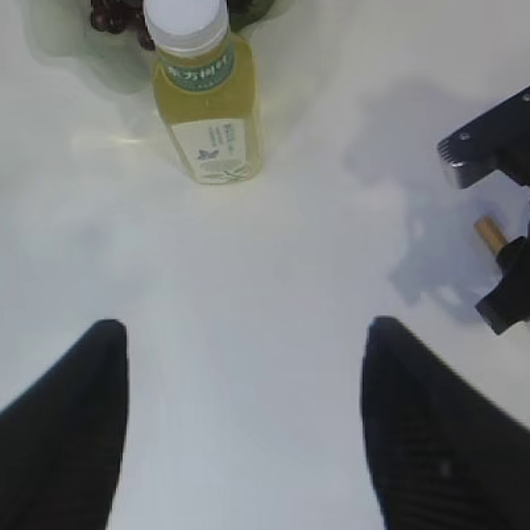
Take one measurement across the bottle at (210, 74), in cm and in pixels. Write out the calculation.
True size ≈ 5.8 cm
Opposite edges: (154, 81), (254, 69)
Size in pixels = √((254 - 154)² + (81 - 69)²) = 101 px
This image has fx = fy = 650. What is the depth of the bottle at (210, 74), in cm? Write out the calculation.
Depth = focal length × true size / size in pixels = 650 × 5.8 / 101 = 37.3 cm
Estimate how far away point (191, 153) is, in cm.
42.6
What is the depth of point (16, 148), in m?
0.52
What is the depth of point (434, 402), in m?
0.09
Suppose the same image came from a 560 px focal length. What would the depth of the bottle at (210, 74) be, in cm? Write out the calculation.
Depth = focal length × true size / size in pixels = 560 × 5.8 / 101 = 32.2 cm
